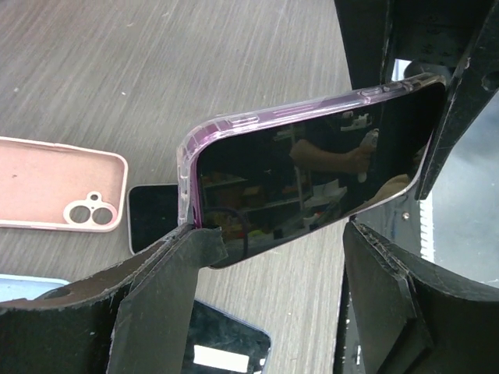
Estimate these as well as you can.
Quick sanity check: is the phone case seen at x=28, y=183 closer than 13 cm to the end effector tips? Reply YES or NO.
NO
